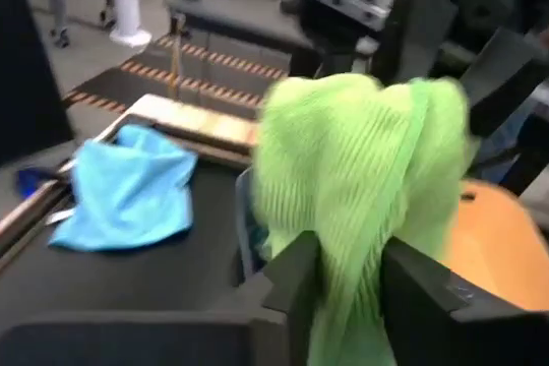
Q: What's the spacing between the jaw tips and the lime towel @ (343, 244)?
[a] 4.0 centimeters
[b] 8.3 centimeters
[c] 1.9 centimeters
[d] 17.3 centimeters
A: c
